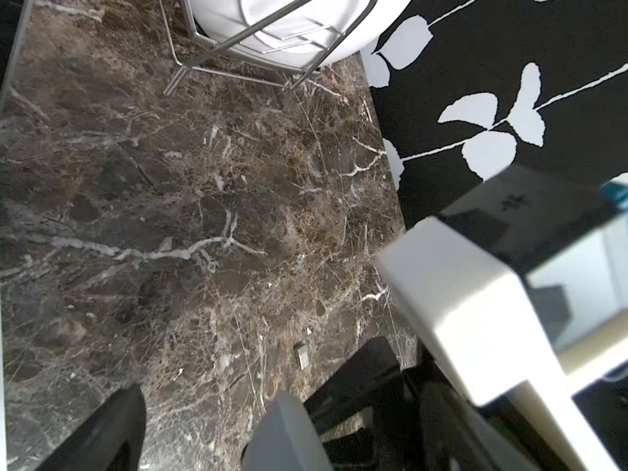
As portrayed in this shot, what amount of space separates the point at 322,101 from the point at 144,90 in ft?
0.878

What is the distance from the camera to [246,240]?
1.009ft

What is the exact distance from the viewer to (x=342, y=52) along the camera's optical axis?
12.54 inches

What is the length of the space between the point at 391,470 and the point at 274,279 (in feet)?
0.670

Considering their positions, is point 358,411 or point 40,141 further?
point 40,141

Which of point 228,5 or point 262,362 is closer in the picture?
point 228,5

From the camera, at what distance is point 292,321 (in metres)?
0.338

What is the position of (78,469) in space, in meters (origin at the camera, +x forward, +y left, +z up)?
(0.070, 0.049, -0.046)

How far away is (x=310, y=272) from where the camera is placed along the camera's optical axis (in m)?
0.376

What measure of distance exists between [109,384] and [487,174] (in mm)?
598

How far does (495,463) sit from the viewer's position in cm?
7.5

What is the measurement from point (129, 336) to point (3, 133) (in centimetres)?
13.3

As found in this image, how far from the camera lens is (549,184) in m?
0.113

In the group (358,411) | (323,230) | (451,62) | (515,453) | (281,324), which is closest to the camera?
(515,453)

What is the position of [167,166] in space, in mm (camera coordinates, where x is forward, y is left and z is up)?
(252, 115, 50)

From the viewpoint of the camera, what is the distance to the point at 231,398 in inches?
10.59

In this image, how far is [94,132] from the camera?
0.692ft
